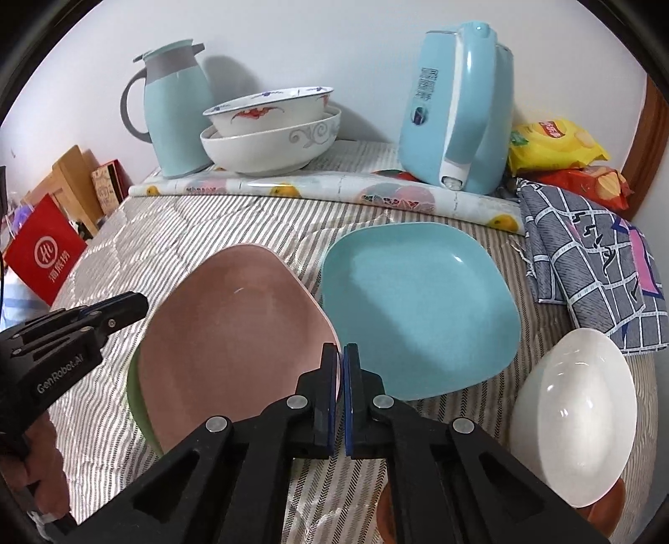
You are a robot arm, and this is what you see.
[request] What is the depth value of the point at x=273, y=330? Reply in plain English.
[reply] Around 17.1 cm.
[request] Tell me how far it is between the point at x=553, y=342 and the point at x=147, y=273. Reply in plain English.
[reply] The distance is about 42.4 cm.
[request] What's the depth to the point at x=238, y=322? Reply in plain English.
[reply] Somewhere near 17.8 cm.
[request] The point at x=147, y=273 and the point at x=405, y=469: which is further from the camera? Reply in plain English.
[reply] That would be the point at x=147, y=273.
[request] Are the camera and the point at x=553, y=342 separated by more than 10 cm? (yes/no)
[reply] yes
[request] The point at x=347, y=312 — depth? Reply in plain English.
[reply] Its depth is about 19.1 cm.
